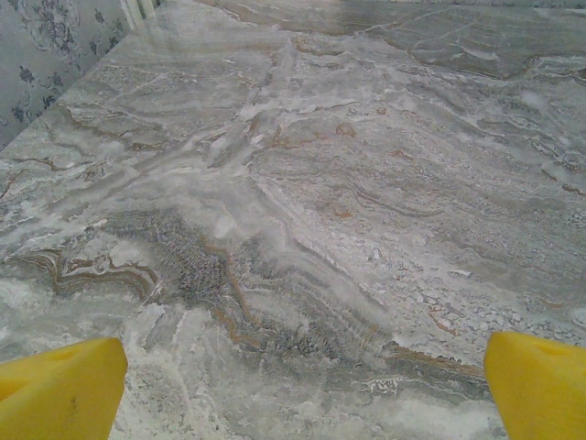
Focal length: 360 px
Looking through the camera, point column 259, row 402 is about 143 millimeters away.
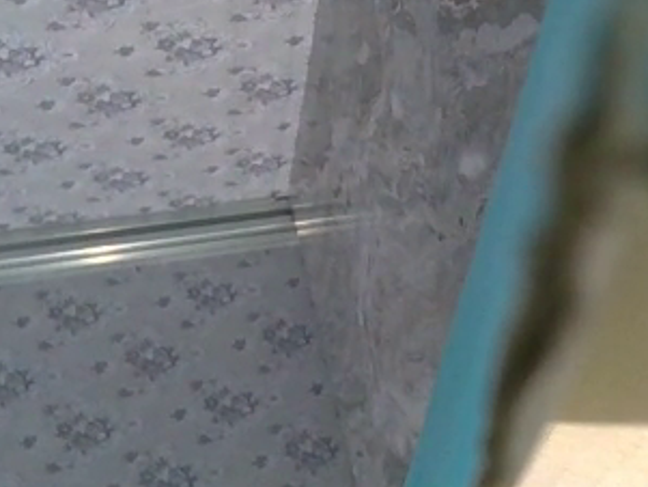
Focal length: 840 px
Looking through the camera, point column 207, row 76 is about 693 millimeters away.
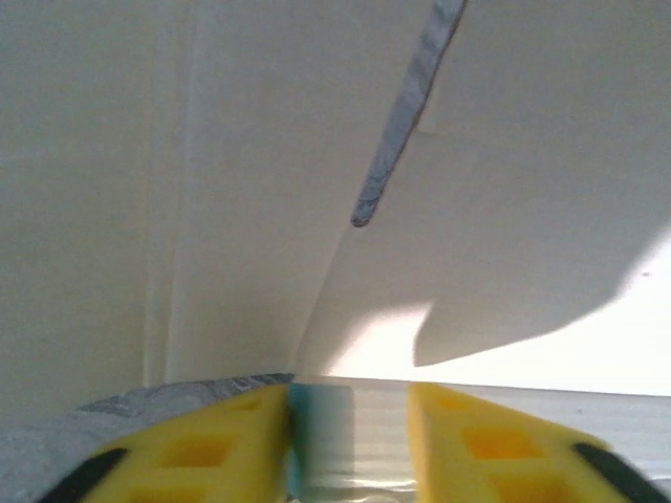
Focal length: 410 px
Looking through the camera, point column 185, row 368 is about 103 millimeters away.
